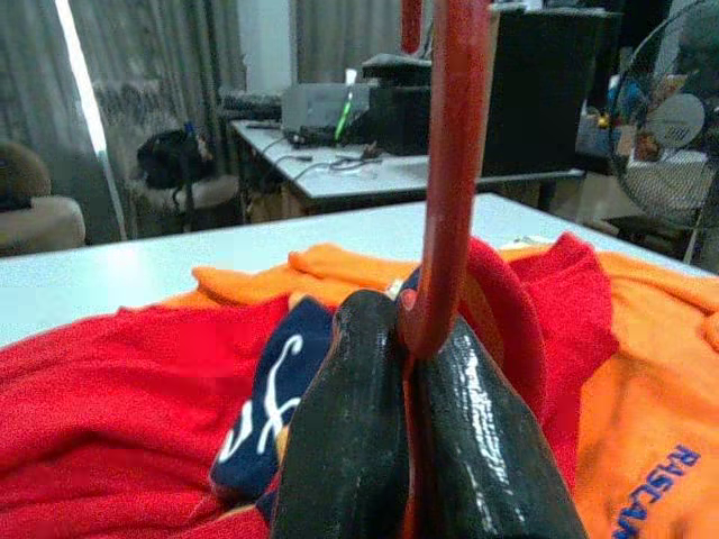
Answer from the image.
relative depth the spot at (280, 156) wrt the spot at (367, 298): 46 inches
the spot at (684, 339) camera distance: 12 inches
closer to viewer the spot at (579, 288) vs the spot at (591, 392): the spot at (591, 392)
direct distance the spot at (591, 392)–the spot at (280, 156): 44 inches
sensor-to-spot at (52, 402) distance: 9 inches
the spot at (38, 469) distance from viewpoint: 8 inches
